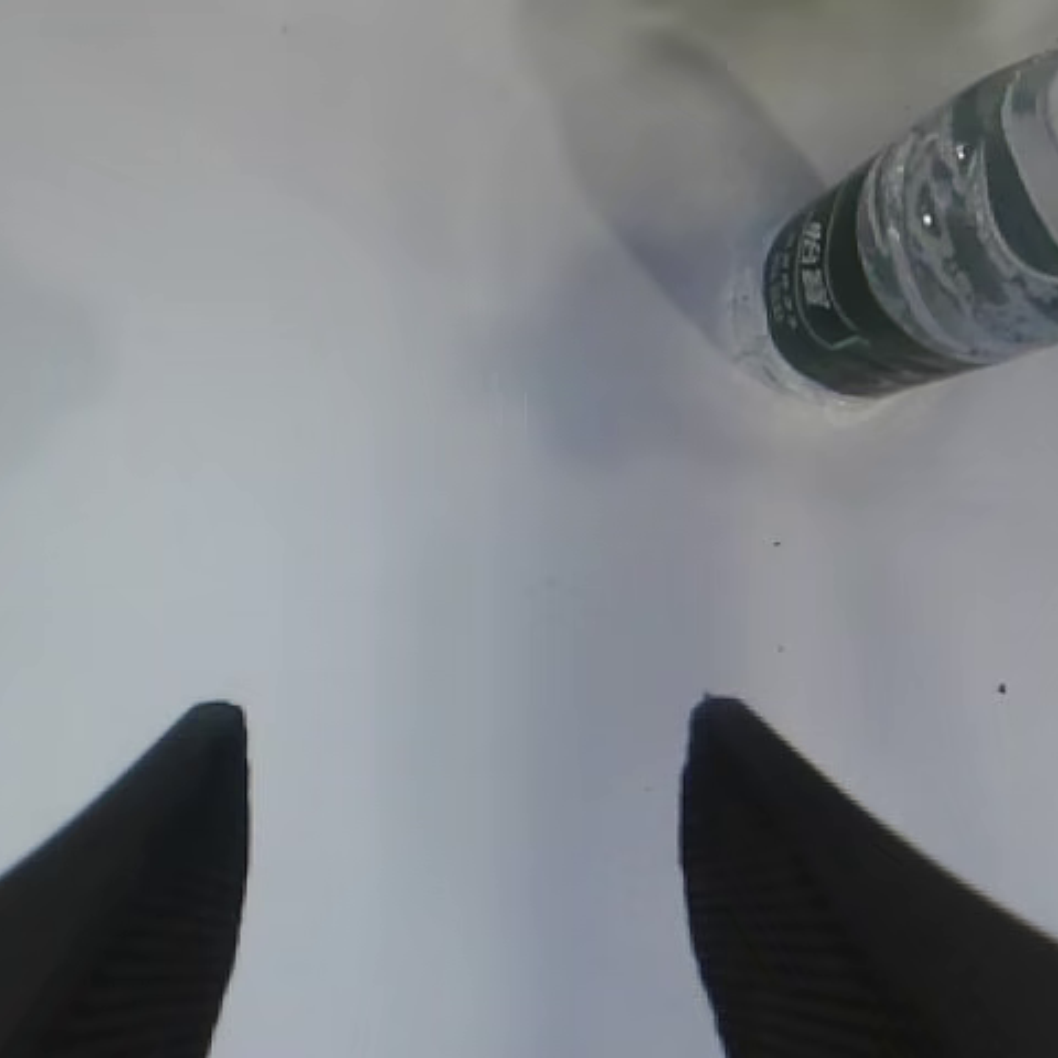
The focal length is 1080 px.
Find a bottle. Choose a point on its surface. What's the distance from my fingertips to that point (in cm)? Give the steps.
Where the fingertips would meet: pixel (466, 779), depth ≈ 12.0 cm
Bottle: pixel (990, 236), depth ≈ 22.1 cm
Ahead = object depth - fingertip depth = 22.1 - 12.0 = 10.1 cm
Right of the fingertips ≈ 10.8 cm
Down from the fingertips ≈ -8.4 cm
Straight-line distance = sqrt(ahead^2 + right^2 + down^2) = sqrt(10.1^2 + 10.8^2 + (-8.4)^2) = 17.0 cm
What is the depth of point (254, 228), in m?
0.32
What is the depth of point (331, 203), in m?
0.32
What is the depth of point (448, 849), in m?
0.32
